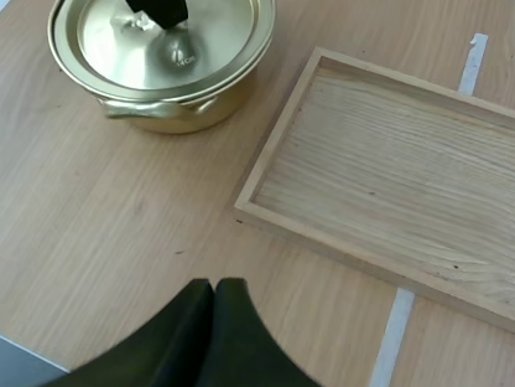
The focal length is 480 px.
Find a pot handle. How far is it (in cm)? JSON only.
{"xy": [116, 109], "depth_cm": 30.1}
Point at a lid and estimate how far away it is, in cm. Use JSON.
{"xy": [112, 50], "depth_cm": 34.7}
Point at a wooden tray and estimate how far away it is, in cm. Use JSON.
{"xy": [497, 211], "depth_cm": 35.0}
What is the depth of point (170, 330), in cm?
8.5
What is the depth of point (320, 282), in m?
0.34
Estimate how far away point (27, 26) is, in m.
0.46
